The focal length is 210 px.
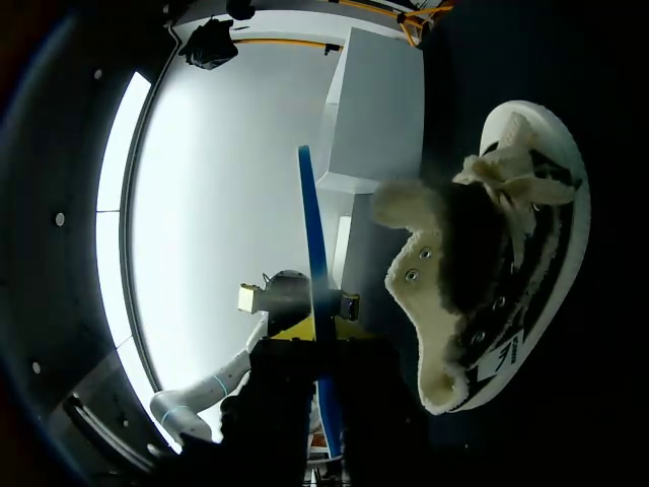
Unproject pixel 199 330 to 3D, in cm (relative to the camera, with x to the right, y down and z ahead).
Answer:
(-107.5, 74.7, 146.4)

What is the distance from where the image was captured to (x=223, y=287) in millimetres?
1466

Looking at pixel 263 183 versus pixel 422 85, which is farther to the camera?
pixel 263 183

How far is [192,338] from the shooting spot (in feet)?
4.78

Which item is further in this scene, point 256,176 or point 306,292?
point 256,176

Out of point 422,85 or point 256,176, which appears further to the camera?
point 256,176

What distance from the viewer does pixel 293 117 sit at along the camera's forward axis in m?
1.34

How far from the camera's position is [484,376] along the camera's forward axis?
0.09 m

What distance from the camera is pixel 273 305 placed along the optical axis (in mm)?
263

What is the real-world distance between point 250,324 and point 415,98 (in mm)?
1715

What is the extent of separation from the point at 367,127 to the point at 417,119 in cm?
9.0

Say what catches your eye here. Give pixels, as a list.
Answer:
- insole (316, 244)

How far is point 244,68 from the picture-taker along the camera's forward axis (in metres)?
1.21

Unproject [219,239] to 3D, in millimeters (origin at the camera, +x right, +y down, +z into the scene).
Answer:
(-775, -15, 1417)

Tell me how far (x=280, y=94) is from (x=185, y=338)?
215.7 centimetres

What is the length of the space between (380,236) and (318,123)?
50.06 inches

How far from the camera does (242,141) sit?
1.33 metres

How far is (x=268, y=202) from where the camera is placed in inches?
56.01
